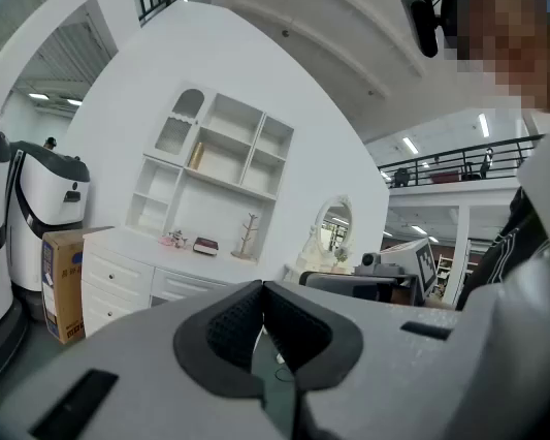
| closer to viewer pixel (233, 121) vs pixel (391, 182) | Pixel (233, 121) |
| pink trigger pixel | Not visible |
